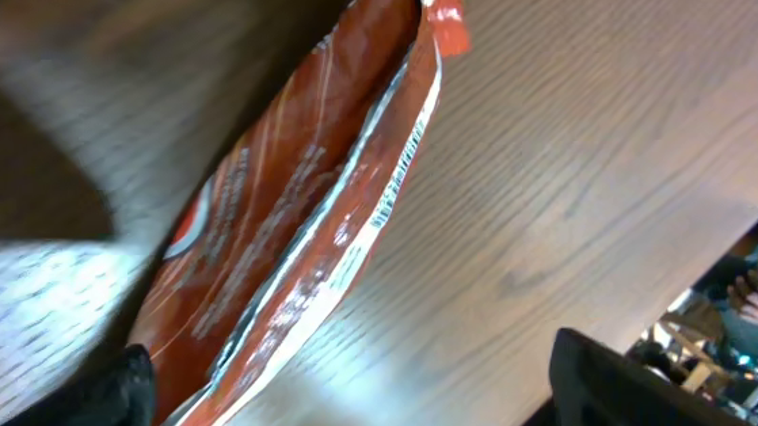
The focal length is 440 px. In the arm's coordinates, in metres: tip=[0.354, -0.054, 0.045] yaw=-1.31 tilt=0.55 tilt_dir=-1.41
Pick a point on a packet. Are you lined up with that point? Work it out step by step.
Packet: pixel (280, 229)
Spot straight below the gripper: (294, 318)
Offset right in the picture ≈ 0.003 m
Offset up in the picture ≈ 0.021 m
Picture right, in the arm's axes = (cos(yaw), sin(yaw)) = (cos(-1.31), sin(-1.31)) = (0.258, -0.966)
Picture up, in the arm's axes = (-sin(yaw), cos(yaw)) = (0.966, 0.258)
Move = offset right × picture right + offset up × picture up = 0.003 × (0.258, -0.966) + 0.021 × (0.966, 0.258) = (0.021, 0.003) m
Target = tip + move = (0.354, -0.054) + (0.021, 0.003) = (0.375, -0.051) m
Distance to move = √(0.021² + 0.003²) = 0.021 m
Lined up (within 0.02 m)? 0.021 ≥ 0.02, so no
